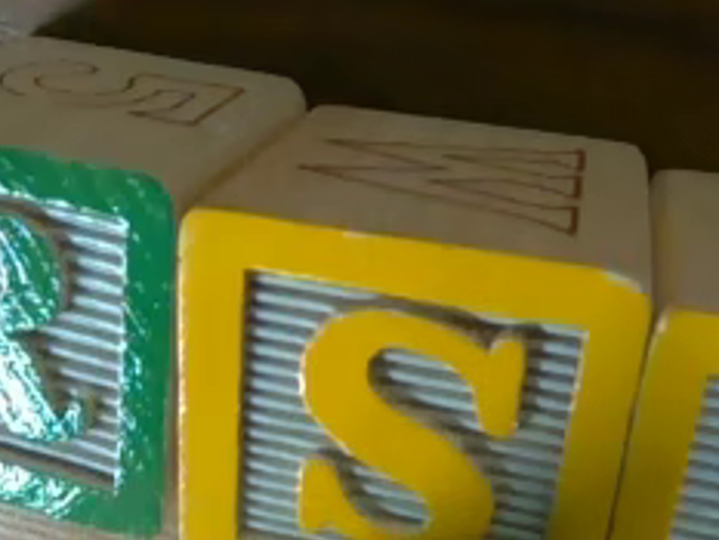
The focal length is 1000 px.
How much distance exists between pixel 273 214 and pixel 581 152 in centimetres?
3.0

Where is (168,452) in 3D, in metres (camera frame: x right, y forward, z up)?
(-0.014, 0.074, -0.013)

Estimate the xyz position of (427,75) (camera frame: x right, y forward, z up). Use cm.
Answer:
(0.6, 8.9, 1.7)

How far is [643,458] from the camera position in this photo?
0.065 m

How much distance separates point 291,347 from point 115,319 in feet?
0.042

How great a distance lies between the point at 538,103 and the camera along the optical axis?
0.088 meters

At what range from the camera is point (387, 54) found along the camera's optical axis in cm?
8.9

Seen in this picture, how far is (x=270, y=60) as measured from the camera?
0.302 feet

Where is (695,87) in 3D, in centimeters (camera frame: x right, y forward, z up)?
(2.8, 8.4, 1.5)

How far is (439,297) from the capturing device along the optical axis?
0.208ft

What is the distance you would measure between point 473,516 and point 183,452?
0.021m

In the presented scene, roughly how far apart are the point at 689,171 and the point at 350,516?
41mm

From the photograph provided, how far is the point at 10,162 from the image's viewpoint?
2.65 inches

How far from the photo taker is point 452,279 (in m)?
0.063

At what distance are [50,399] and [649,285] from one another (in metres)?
0.044

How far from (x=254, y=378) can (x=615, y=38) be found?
4.2 cm

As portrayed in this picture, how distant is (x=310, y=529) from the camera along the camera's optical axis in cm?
7.3

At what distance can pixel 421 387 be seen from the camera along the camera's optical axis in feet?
0.219
